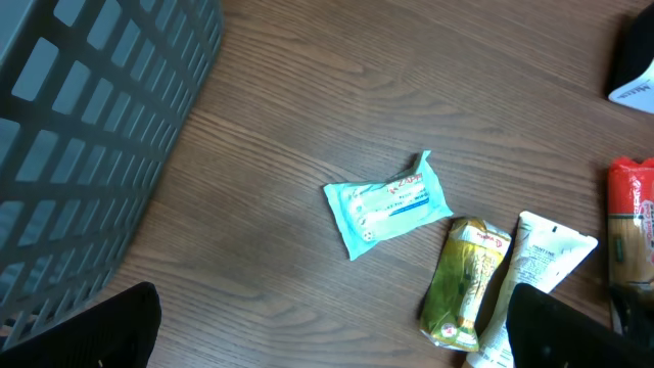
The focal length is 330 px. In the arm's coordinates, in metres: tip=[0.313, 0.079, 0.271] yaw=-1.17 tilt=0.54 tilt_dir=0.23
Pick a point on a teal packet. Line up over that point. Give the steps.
Teal packet: pixel (380, 210)
Where the gripper would land: (301, 235)
Offset right in the picture ≈ 0.081 m
Offset up in the picture ≈ 0.029 m
Picture right, in the arm's axes = (cos(yaw), sin(yaw)) = (cos(-1.17), sin(-1.17)) = (0.390, -0.921)
Picture up, in the arm's axes = (-sin(yaw), cos(yaw)) = (0.921, 0.390)
Move = offset right · picture right + offset up · picture up = 0.081 · (0.390, -0.921) + 0.029 · (0.921, 0.390) = (0.058, -0.063) m
Target = tip + move = (0.313, 0.079) + (0.058, -0.063) = (0.371, 0.016) m
Distance to move = √(0.058² + (-0.063)²) = 0.086 m
Lined up already (within 0.02 m)? 0.086 ≥ 0.02, so no
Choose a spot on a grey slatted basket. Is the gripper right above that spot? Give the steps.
Grey slatted basket: pixel (107, 59)
Where the gripper would land: (301, 235)
Offset right in the picture ≈ -0.111 m
Offset up in the picture ≈ 0.107 m
Picture right, in the arm's axes = (cos(yaw), sin(yaw)) = (cos(-1.17), sin(-1.17)) = (0.390, -0.921)
Picture up, in the arm's axes = (-sin(yaw), cos(yaw)) = (0.921, 0.390)
Move = offset right · picture right + offset up · picture up = -0.111 · (0.390, -0.921) + 0.107 · (0.921, 0.390) = (0.055, 0.144) m
Target = tip + move = (0.313, 0.079) + (0.055, 0.144) = (0.368, 0.223) m
Distance to move = √(0.055² + 0.144²) = 0.154 m
Lined up (within 0.02 m)? 0.154 ≥ 0.02, so no
